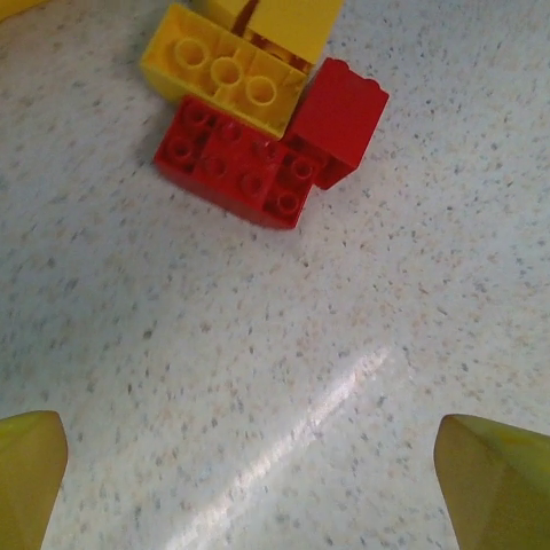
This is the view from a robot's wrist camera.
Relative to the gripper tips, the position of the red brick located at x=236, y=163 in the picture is higher.
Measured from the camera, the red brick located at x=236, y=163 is 7.2 in away.
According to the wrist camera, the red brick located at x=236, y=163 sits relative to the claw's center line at 1.2 in up.
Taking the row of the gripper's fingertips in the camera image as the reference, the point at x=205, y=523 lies below it.
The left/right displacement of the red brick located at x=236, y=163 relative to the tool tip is 0.2 in to the left.
